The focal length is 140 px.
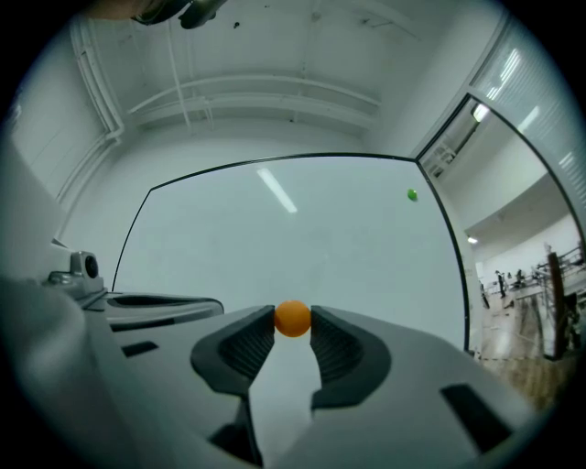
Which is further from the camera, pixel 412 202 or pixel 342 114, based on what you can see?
pixel 342 114

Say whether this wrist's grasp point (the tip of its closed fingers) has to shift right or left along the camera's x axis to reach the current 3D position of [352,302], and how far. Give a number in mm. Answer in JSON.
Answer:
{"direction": "right", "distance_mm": 111}

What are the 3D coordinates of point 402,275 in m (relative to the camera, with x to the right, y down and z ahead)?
(0.212, 0.078, 0.224)

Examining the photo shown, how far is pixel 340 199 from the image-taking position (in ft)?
1.035

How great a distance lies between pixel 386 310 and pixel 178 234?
54.9 centimetres

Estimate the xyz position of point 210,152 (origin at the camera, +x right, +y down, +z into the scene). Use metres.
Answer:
(-0.888, -0.876, 1.200)

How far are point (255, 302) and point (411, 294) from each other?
0.990 ft

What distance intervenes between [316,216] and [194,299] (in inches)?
10.48

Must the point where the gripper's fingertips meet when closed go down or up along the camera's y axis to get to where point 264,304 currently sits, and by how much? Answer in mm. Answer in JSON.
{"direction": "down", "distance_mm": 76}

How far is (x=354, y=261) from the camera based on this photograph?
0.251 meters

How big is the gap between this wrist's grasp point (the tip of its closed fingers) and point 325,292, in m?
0.152

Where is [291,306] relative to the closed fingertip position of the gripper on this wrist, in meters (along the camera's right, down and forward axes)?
(0.005, 0.007, 0.003)

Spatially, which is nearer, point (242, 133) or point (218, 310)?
point (218, 310)

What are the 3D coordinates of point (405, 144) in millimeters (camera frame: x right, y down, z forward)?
(1073, -881, 974)

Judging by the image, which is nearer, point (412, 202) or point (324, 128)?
point (412, 202)

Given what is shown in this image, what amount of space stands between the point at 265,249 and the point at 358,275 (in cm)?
19.3

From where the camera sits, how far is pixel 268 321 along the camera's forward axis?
0.098m

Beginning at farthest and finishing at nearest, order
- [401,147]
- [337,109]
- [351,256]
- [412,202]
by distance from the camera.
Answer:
[337,109]
[401,147]
[412,202]
[351,256]

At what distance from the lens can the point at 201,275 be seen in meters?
0.279

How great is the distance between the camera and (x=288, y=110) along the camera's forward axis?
5.017ft

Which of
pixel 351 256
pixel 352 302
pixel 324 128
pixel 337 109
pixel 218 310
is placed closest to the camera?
pixel 218 310

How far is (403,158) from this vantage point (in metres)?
0.355

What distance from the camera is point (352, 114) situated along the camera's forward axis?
1.365m

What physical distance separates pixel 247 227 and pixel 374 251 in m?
0.283

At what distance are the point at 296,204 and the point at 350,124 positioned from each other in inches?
85.21

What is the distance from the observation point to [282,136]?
4.782 feet

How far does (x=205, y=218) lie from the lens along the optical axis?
1.146ft
